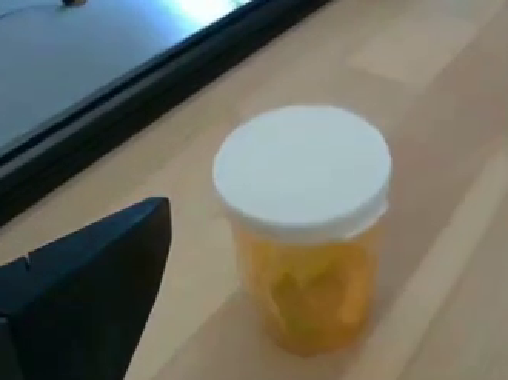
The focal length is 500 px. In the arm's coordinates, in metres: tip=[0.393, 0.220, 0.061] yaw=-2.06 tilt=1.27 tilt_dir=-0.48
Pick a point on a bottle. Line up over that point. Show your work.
Bottle: at (302, 236)
Where the gripper would land: (350, 378)
Error right in the image ≈ -0.012 m
Error up in the image ≈ 0.004 m
Image right, in the arm's axes = (cos(yaw), sin(yaw)) = (cos(-2.06), sin(-2.06)) = (-0.470, -0.883)
Image up, in the arm's axes = (-sin(yaw), cos(yaw)) = (0.883, -0.470)
Move = error right × image right + error up × image up = -0.012 × (-0.470, -0.883) + 0.004 × (0.883, -0.470) = (0.009, 0.009) m
New position = tip + move = (0.393, 0.220) + (0.009, 0.009) = (0.402, 0.229) m
Distance to move = √(0.009² + 0.009²) = 0.013 m
Lined up before moving (within 0.02 m)? 0.013 < 0.02, so yes
